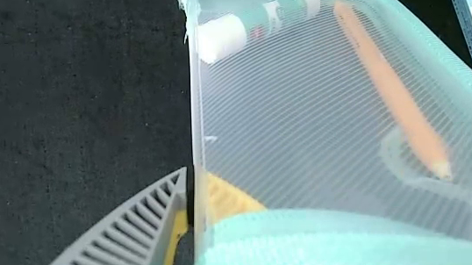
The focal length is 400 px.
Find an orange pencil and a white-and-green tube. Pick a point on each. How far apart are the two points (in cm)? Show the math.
Orange pencil: at (393, 91), depth ≈ 20.9 cm
White-and-green tube: at (257, 21), depth ≈ 25.0 cm
Offset in the image plane ≈ 8.1 cm
Depth offset = 25.0 - 20.9 = 4.1 cm
Total distance = sqrt(offset in the image plane^2 + depth offset^2) = sqrt(8.1^2 + 4.1^2) = 9.1 cm
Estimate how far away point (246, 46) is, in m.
0.25
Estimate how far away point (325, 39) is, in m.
0.24
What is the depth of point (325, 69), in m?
0.23
